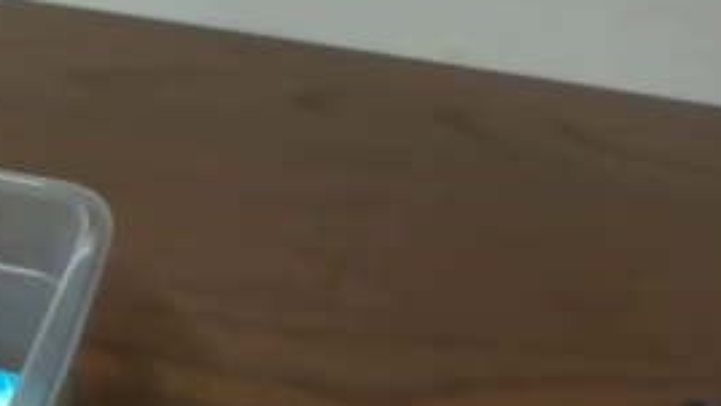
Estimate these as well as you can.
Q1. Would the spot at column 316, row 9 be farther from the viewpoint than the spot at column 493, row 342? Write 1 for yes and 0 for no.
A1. 1

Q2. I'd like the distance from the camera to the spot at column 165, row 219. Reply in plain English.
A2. The spot at column 165, row 219 sits about 0.415 m away.

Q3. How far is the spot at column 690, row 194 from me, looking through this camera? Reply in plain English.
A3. The spot at column 690, row 194 sits about 0.530 m away.

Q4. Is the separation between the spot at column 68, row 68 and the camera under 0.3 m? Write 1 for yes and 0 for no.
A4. 0

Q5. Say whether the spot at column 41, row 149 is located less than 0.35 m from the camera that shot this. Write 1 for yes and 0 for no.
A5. 0

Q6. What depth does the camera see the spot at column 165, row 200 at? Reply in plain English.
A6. About 0.428 m from the camera.

